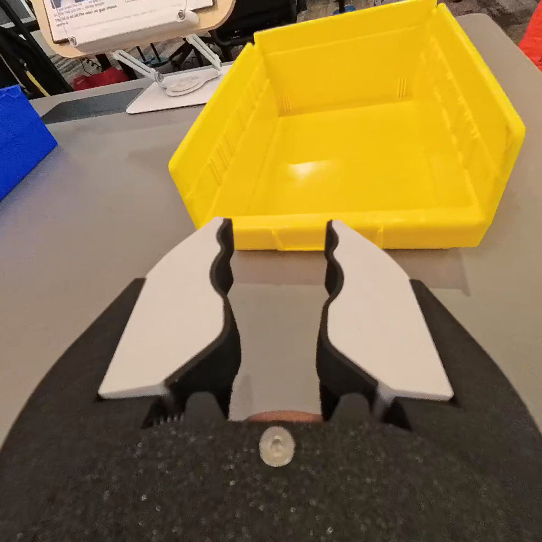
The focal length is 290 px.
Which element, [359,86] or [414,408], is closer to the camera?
[414,408]

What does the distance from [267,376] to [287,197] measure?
0.18 meters

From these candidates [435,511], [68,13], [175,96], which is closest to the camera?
[435,511]

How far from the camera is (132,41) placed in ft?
1.39

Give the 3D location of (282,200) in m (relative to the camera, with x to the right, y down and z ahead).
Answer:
(0.012, -0.077, 0.302)

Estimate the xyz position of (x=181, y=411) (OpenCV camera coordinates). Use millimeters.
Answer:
(-20, 31, 70)

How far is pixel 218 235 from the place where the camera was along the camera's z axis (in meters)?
0.11

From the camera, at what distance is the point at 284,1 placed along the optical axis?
1.38m

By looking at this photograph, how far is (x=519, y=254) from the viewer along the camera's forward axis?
208 mm

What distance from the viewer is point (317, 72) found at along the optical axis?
35.9 centimetres

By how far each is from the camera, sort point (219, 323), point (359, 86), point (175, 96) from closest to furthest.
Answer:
point (219, 323), point (359, 86), point (175, 96)

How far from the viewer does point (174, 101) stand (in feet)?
1.75

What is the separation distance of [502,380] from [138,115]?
0.66 m

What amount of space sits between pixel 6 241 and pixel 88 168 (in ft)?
0.51

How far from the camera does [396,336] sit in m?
0.07

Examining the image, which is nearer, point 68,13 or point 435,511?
point 435,511

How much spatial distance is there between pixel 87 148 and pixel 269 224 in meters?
0.47

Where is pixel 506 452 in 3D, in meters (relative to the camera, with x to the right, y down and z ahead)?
(0.043, 0.032, 0.054)

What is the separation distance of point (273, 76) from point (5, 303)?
0.41 meters

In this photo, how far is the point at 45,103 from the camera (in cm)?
74.5

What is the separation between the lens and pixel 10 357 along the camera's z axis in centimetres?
27.1

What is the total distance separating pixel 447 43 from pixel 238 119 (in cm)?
20.4

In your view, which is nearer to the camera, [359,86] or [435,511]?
[435,511]
